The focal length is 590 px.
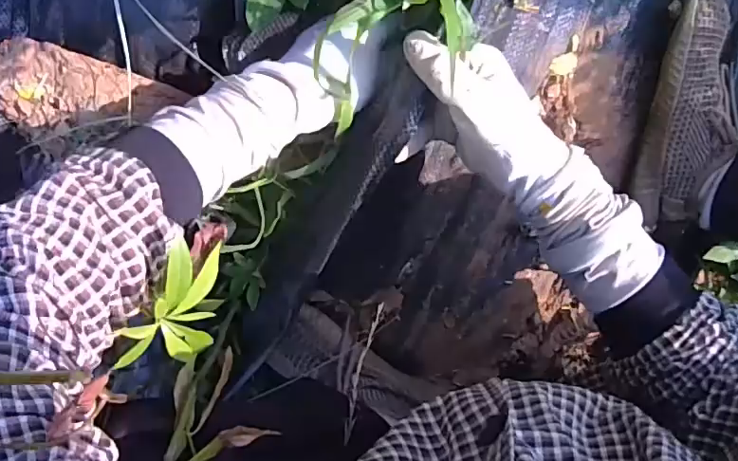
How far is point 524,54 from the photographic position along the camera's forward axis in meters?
0.453

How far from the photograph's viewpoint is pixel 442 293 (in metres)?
0.536

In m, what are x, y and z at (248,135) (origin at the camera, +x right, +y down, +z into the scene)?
(-0.067, -0.053, 0.319)

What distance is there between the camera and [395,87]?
1.206 feet

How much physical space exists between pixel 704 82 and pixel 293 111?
0.376 metres

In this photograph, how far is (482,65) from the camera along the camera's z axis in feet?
1.140

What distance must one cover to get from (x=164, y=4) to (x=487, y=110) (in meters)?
0.235

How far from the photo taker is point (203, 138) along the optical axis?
305 mm

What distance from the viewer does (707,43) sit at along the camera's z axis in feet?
1.422

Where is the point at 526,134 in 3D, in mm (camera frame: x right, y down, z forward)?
(96, -57, 343)

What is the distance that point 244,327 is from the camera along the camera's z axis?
0.535 metres

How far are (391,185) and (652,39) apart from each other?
0.282 metres

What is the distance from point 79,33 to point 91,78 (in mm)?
83

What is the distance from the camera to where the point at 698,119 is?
47.0 centimetres

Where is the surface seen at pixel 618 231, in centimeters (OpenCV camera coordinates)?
(15.1, 0.3, 33.3)

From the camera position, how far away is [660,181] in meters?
0.519
